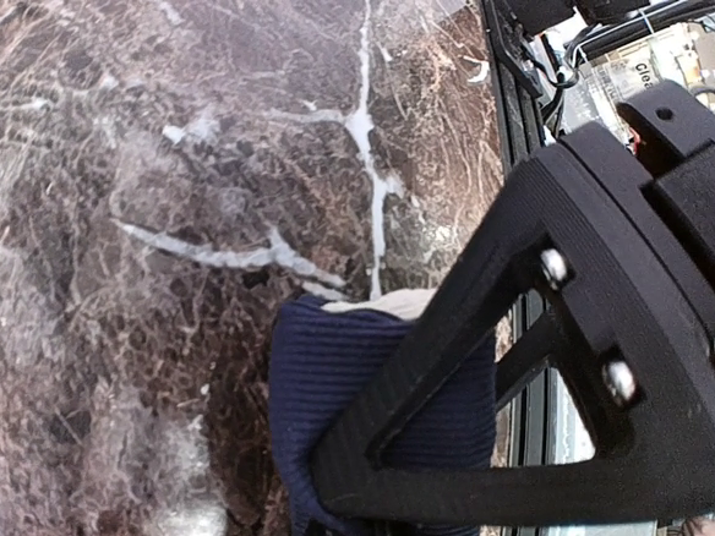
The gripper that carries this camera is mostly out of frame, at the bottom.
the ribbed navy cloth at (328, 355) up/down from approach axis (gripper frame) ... 4.0cm up
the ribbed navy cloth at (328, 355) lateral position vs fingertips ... 0.7cm to the left
